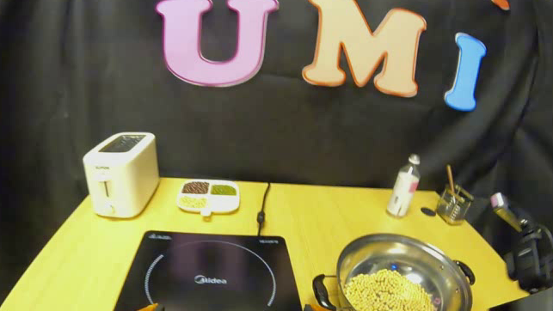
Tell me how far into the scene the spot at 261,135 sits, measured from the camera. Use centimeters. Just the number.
72.8
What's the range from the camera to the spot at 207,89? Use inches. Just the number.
26.4
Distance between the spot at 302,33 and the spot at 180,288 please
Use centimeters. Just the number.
67.5
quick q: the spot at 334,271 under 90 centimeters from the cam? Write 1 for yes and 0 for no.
1
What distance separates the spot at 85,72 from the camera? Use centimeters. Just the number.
60.5
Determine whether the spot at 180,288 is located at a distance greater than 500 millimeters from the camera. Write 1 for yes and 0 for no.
0
